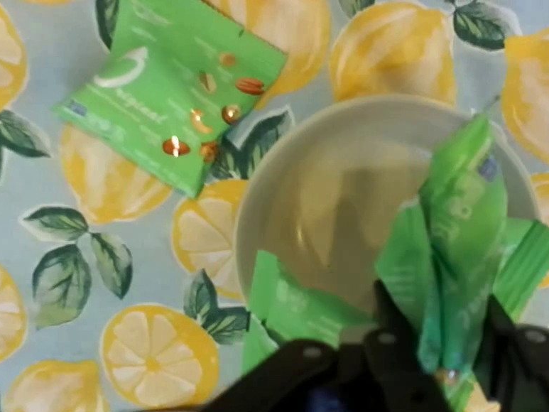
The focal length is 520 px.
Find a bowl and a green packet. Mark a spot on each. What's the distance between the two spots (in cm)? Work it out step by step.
Bowl: pixel (339, 172), depth ~ 29.4 cm
Green packet: pixel (190, 69), depth ~ 26.9 cm
Difference across the image ~ 9.1 cm
Depth difference = 29.4 - 26.9 = 2.5 cm
Total distance = sqrt(difference across the image**2 + depth difference**2) = sqrt(9.1**2 + 2.5**2) = 9.4 cm
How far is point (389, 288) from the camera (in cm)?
15.7
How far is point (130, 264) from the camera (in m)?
0.32
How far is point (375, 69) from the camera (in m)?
0.28
